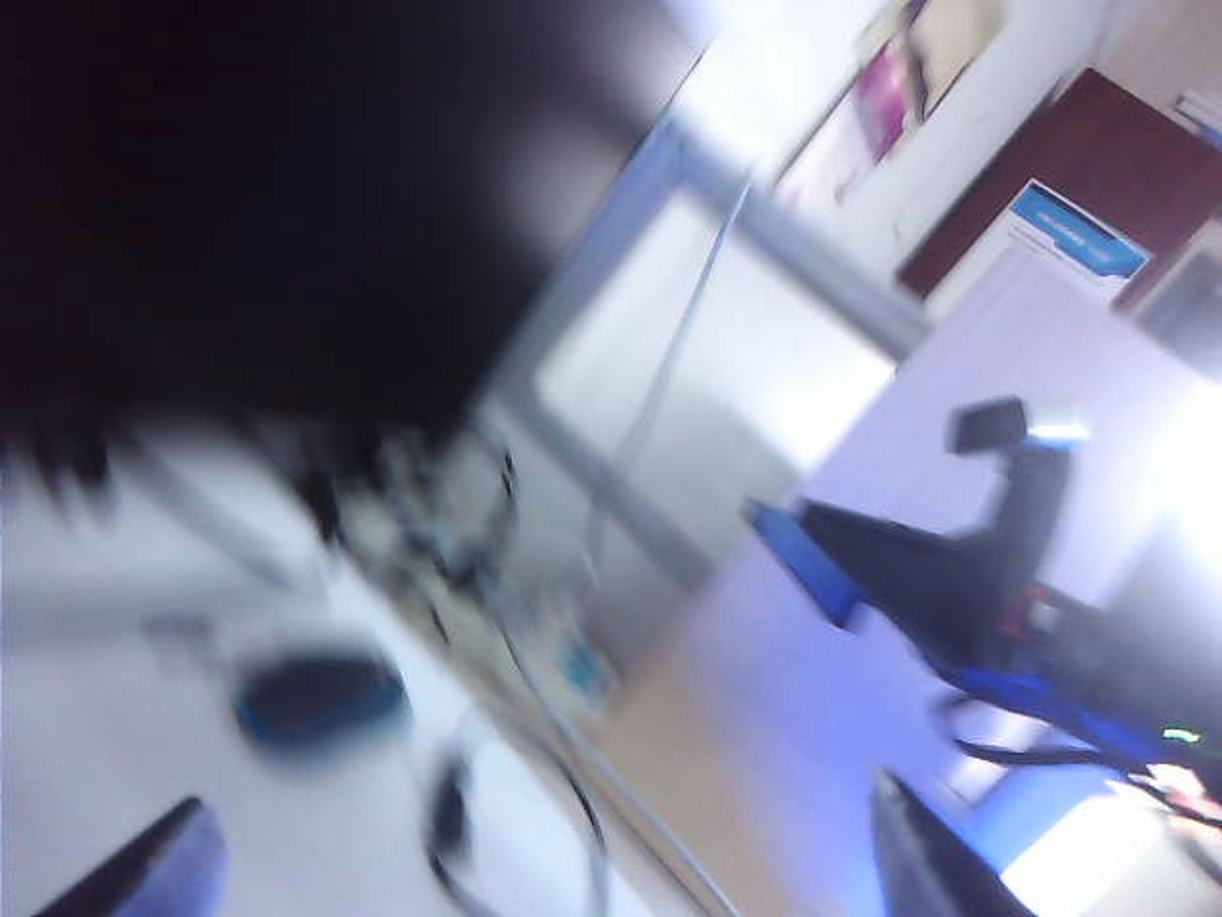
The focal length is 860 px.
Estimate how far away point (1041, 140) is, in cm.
198.3
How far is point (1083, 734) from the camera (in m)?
0.375
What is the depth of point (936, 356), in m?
0.594
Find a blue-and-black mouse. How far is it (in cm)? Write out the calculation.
Pixel: (319, 700)
Edges: (240, 722), (395, 668)
Apparent span = sqrt((395 - 240)**2 + (722 - 668)**2) = 164 px
True span ~ 8.2 cm
Distance from the camera = focal length * true span / apparent span = 860 * 8.2 / 164 = 43.0 cm
